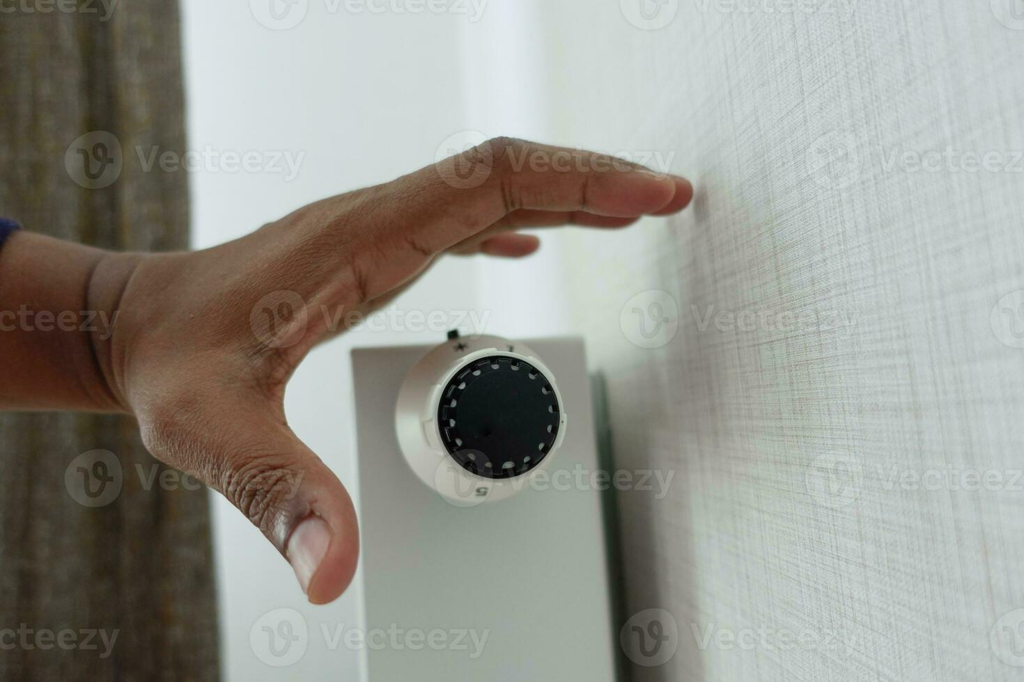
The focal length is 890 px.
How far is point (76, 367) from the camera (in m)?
0.356
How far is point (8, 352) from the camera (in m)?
0.358
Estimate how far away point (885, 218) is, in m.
0.195
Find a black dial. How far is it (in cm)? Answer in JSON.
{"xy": [499, 417], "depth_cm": 27.6}
